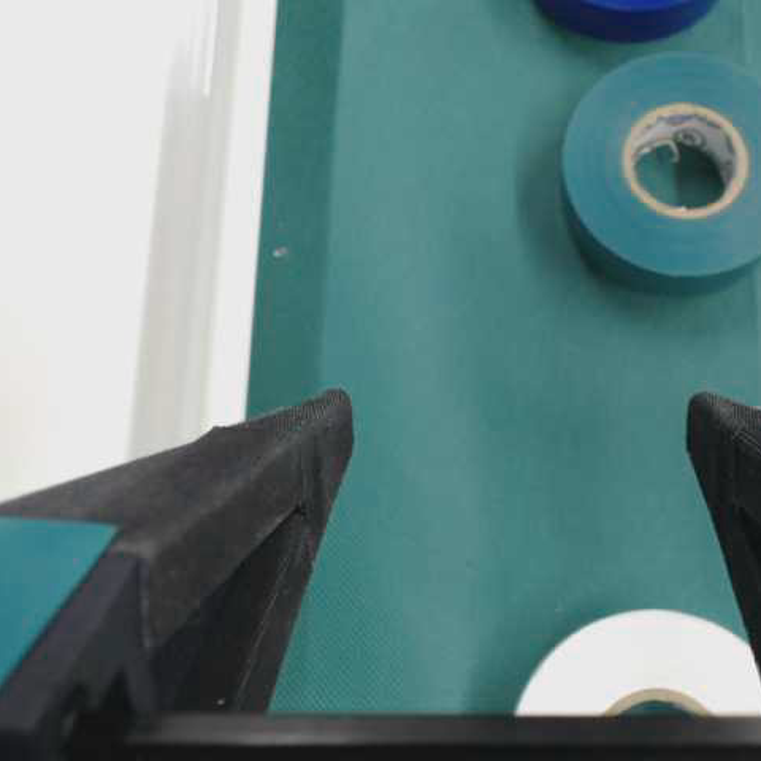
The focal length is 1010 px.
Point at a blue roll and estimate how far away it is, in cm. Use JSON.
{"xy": [671, 99], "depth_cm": 30.5}
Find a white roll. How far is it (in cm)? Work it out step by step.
Position in the image: (633, 658)
Endpoints: (642, 611), (642, 703)
Span in the image = 703 - 611 = 92 px
Actual span ≈ 2.3 cm
Depth = focal length * actual span / span in the image = 1010 * 2.3 / 92 = 25.2 cm
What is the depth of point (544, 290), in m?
0.304
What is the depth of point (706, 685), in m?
0.257
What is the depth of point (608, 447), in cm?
29.3
